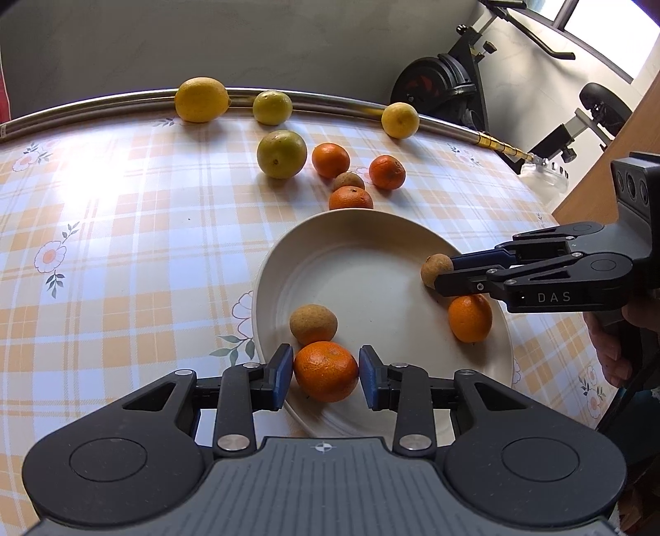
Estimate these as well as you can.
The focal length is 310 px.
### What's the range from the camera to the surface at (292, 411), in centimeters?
around 13.6 centimeters

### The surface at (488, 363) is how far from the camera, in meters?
around 0.212 meters

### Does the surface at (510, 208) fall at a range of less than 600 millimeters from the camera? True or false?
true

